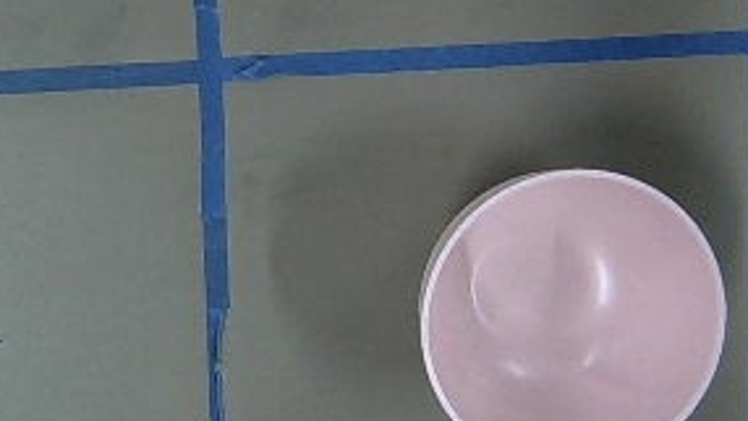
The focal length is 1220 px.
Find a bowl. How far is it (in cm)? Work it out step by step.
Location: (574, 307)
Endpoints: (422, 321), (725, 321)
Span in pixels = 725 − 422 = 303 px
Actual span ≈ 11.6 cm
Depth = focal length × actual span / span in pixels = 1220 × 11.6 / 303 = 46.7 cm
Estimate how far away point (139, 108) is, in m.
0.501
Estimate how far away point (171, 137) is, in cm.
50.3
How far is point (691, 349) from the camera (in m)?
0.481
